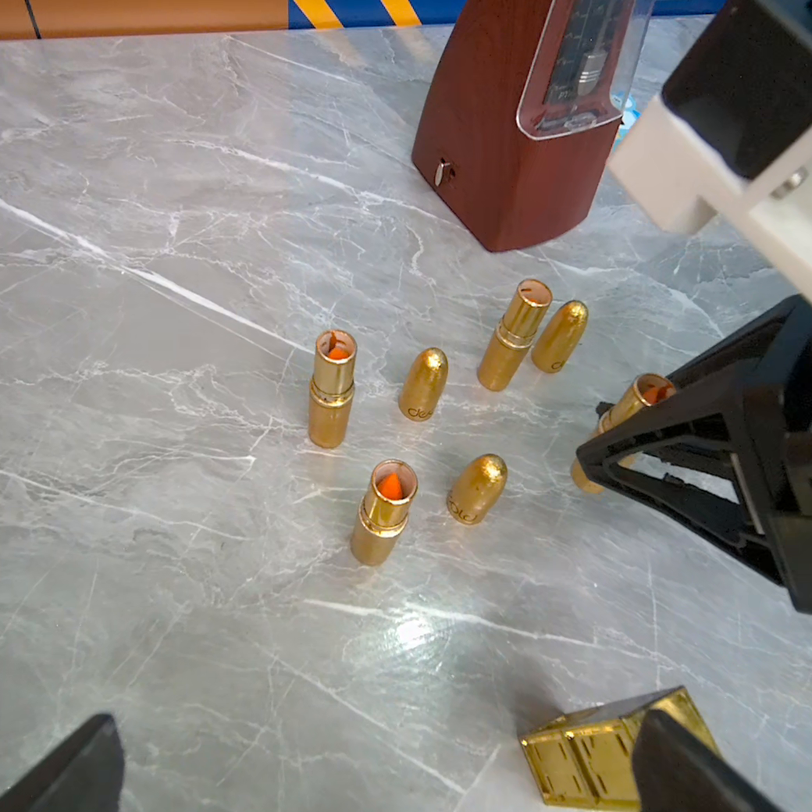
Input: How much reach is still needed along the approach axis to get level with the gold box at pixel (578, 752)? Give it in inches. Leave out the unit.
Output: 1.7
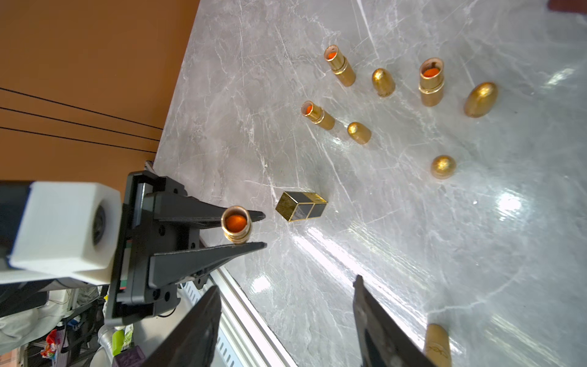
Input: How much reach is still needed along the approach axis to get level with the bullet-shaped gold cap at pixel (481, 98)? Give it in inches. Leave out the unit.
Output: 4.5
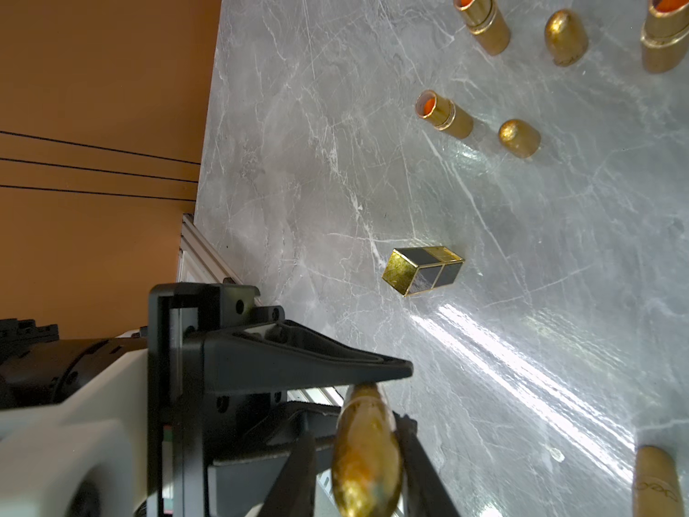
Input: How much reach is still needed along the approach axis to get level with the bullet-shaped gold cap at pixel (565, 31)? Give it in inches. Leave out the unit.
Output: 5.9
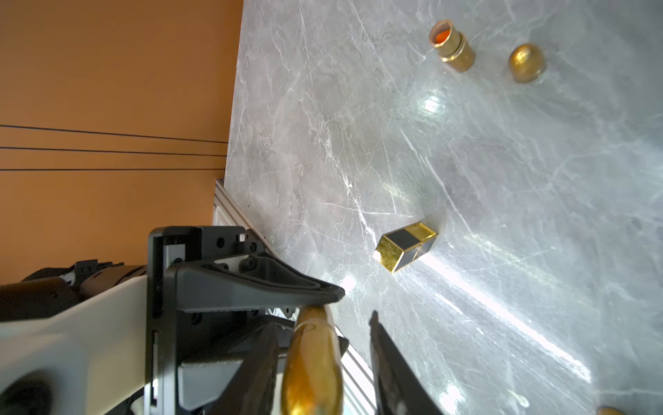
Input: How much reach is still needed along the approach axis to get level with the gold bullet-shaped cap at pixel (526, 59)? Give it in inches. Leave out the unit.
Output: 4.5
